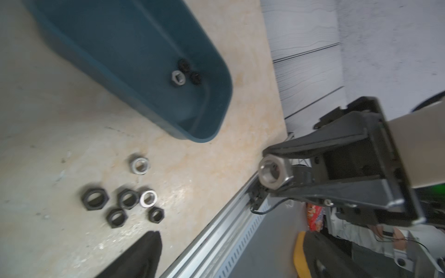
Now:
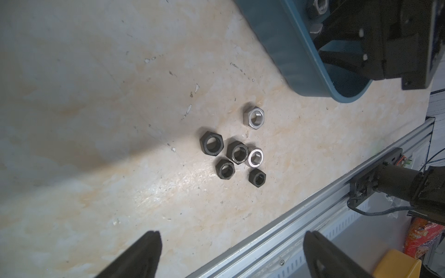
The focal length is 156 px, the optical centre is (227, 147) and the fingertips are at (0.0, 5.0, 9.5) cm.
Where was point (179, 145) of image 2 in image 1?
[54, 211]
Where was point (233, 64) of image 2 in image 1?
[109, 127]
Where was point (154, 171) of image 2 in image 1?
[19, 247]
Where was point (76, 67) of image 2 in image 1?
out of view
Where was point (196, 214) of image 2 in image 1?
[89, 274]
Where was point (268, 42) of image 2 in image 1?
[138, 108]
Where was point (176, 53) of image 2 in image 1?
[38, 128]
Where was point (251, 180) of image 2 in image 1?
[150, 219]
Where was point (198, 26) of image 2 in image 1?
[63, 104]
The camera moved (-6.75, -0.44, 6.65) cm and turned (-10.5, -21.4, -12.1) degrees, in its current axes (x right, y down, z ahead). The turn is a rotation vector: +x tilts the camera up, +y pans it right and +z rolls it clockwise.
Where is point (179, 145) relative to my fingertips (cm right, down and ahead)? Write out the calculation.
Same point in image 1: (54, 211)
Lens distortion: small
Without the rotation = (54, 211) rotated by (10.5, 21.4, 12.1) degrees = (148, 146)
Parallax in x = 148 - 179 = -31 px
Pixels from centre = 148 - 227 = -79 px
Depth = (focal length × move right - pixels from centre × move ahead) / parallax = (156 × (-6.75) - (-79) × 6.65) / (-31) = (-1053 - (-525.35)) / (-31) = -527.65 / (-31) = 17.0 cm
Right of the camera = (x - centre x) × depth / focal length = (179 - 227) × 17.0 / 156 = -5.2 cm
Down from the camera = (y - centre y) × depth / focal length = (145 - 147) × 17.0 / 156 = -0.2 cm
From the fingertips = (right, down, depth) - fingertips = (-5.2, -0.2, 17.0) - (0.0, 5.0, 9.5) = (-5.2, -5.2, 7.5) cm
Between the fingers? no
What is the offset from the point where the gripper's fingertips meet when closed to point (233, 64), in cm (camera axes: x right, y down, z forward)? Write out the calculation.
Same point in image 1: (109, 127)
Lens distortion: small
Without the rotation = (109, 127) rotated by (10.5, 21.4, 12.1) degrees = (188, 87)
Parallax in x = 188 - 233 = -45 px
Pixels from centre = 188 - 227 = -39 px
Depth = (focal length × move right - pixels from centre × move ahead) / parallax = (156 × (-6.75) - (-39) × 6.65) / (-45) = (-1053 - (-259.35)) / (-45) = -793.65 / (-45) = 17.6 cm
Right of the camera ≈ 0.7 cm
Down from the camera ≈ -8.8 cm
From the fingertips = (right, down, depth) - fingertips = (0.7, -8.8, 17.6) - (0.0, 5.0, 9.5) = (0.7, -13.8, 8.1) cm
Between the fingers? no
